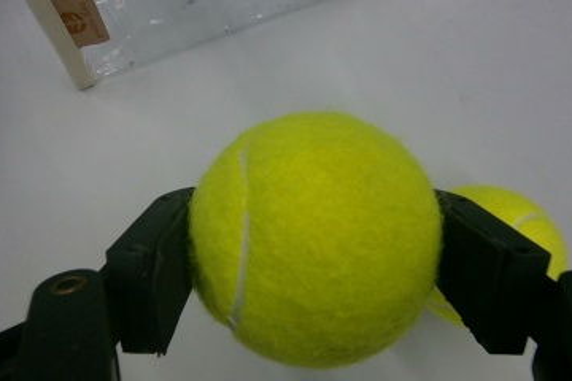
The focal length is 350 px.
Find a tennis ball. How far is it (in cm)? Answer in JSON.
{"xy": [315, 211], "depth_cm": 5.6}
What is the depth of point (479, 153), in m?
0.215
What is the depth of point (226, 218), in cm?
6.1
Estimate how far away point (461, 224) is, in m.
0.077
